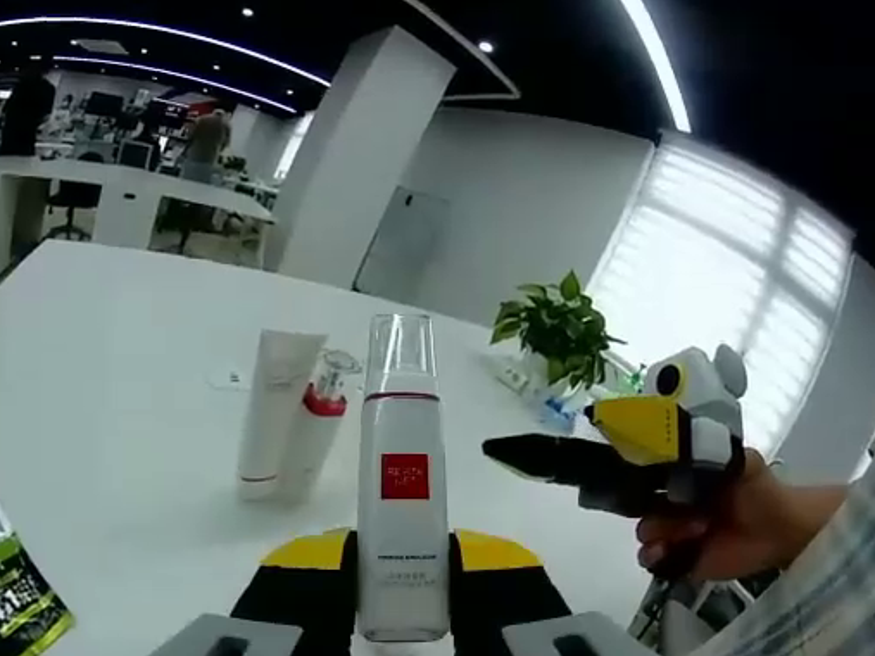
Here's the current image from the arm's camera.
Question: If y increases upward from the bottom of the image, is the y of the potted green plant minus the y of the tall white bottle at pixel (401,487) positive or negative?
Answer: Positive.

Question: If the camera image were flipped horizontally, on which side of the tall white bottle at pixel (401,487) would the potted green plant appear, right or left?
Answer: Left.

Question: Does `assert z(the white tube) <= z(the potted green plant)` pass, with z the distance along the camera's optical axis?
Answer: Yes.

Question: A vertical line starts at the photo's centre and slides sideways. To cross the white tube before reaching a side edge, which way should it slide, left or right?
Answer: Left.

Question: If the white tube and the potted green plant were swept rightward together in the camera's view, which of the potted green plant or the white tube would be at the back, liable to be bumped from behind?
Answer: The white tube.

